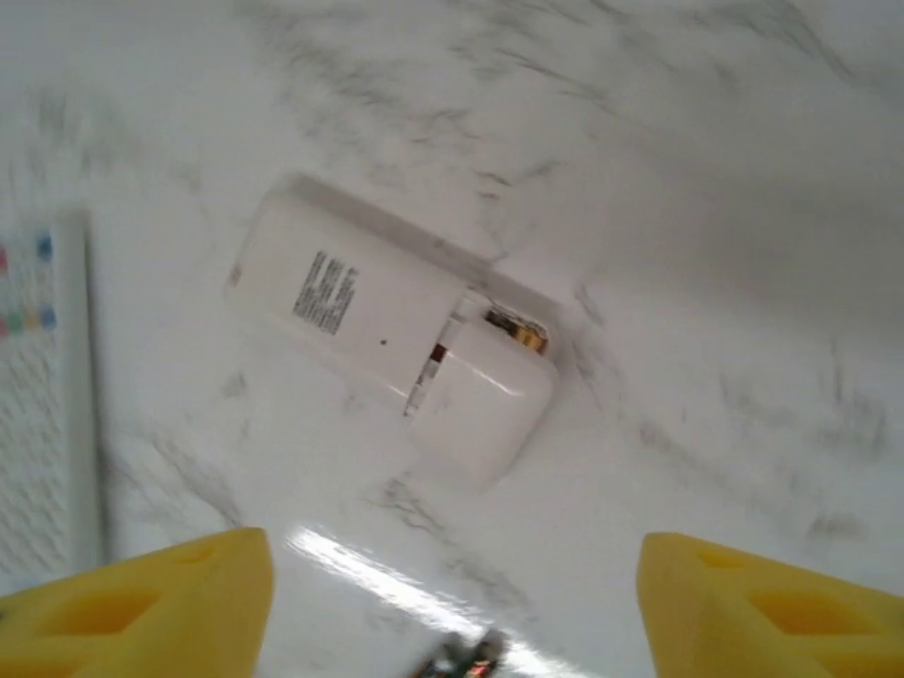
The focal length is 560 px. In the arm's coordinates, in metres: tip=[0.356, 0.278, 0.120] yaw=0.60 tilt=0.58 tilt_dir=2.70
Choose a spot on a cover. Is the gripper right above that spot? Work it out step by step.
Cover: pixel (480, 403)
Where the gripper would land: (552, 464)
Gap right in the image ≈ -0.021 m
Gap up in the image ≈ 0.021 m
Image right, in the arm's axes = (cos(yaw), sin(yaw)) = (cos(0.60), sin(0.60)) = (0.825, 0.565)
Image up, in the arm's axes = (-sin(yaw), cos(yaw)) = (-0.565, 0.825)
Move = gap right × image right + gap up × image up = -0.021 × (0.825, 0.565) + 0.021 × (-0.565, 0.825) = (-0.029, 0.005) m
Target = tip + move = (0.356, 0.278) + (-0.029, 0.005) = (0.327, 0.283) m
Length of the move = √((-0.029)² + 0.005²) = 0.029 m
Lined up (within 0.02 m)? 0.029 ≥ 0.02, so no
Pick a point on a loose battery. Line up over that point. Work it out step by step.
Loose battery: pixel (465, 658)
Where the gripper would land: (552, 464)
Gap right in the image ≈ -0.032 m
Gap up in the image ≈ -0.073 m
Image right, in the arm's axes = (cos(yaw), sin(yaw)) = (cos(0.60), sin(0.60)) = (0.825, 0.565)
Image up, in the arm's axes = (-sin(yaw), cos(yaw)) = (-0.565, 0.825)
Move = gap right × image right + gap up × image up = -0.032 × (0.825, 0.565) + (-0.073) × (-0.565, 0.825) = (0.015, -0.078) m
Target = tip + move = (0.356, 0.278) + (0.015, -0.078) = (0.371, 0.200) m
Length of the move = √(0.015² + (-0.078)²) = 0.079 m
Lined up before moving (within 0.02 m)? 0.079 ≥ 0.02, so no
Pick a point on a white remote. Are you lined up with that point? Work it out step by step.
White remote: pixel (370, 314)
Where the gripper would land: (552, 464)
Gap right in the image ≈ -0.061 m
Gap up in the image ≈ 0.053 m
Image right, in the arm's axes = (cos(yaw), sin(yaw)) = (cos(0.60), sin(0.60)) = (0.825, 0.565)
Image up, in the arm's axes = (-sin(yaw), cos(yaw)) = (-0.565, 0.825)
Move = gap right × image right + gap up × image up = -0.061 × (0.825, 0.565) + 0.053 × (-0.565, 0.825) = (-0.080, 0.009) m
Target = tip + move = (0.356, 0.278) + (-0.080, 0.009) = (0.276, 0.287) m
Length of the move = √((-0.080)² + 0.009²) = 0.081 m
Lined up (within 0.02 m)? 0.081 ≥ 0.02, so no
